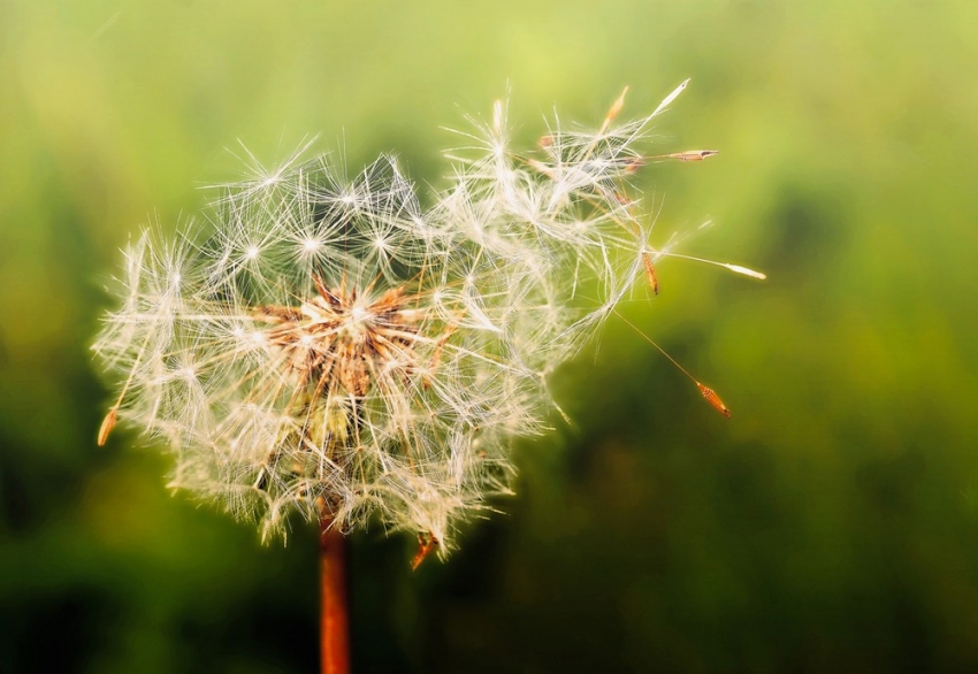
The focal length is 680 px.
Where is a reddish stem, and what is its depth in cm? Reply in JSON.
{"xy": [333, 600], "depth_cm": 5.3}
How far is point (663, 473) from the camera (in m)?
0.06
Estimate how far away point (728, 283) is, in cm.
5.9
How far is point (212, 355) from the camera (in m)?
0.05
